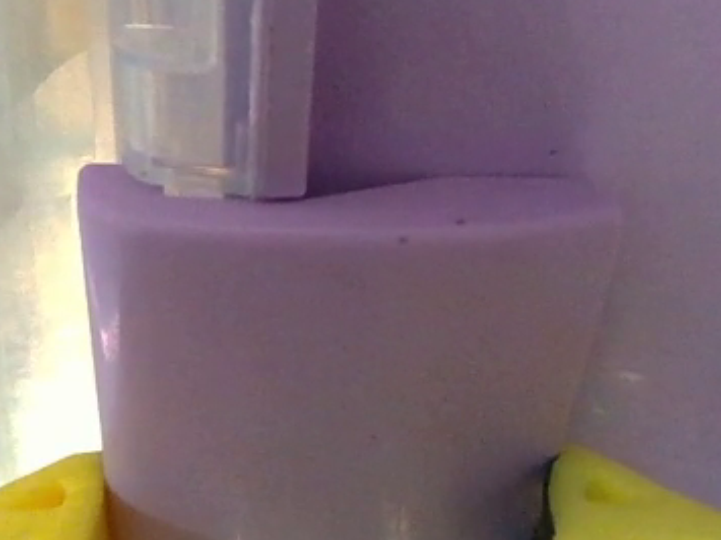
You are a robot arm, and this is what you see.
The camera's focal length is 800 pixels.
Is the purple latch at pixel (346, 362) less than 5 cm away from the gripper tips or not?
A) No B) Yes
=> B)
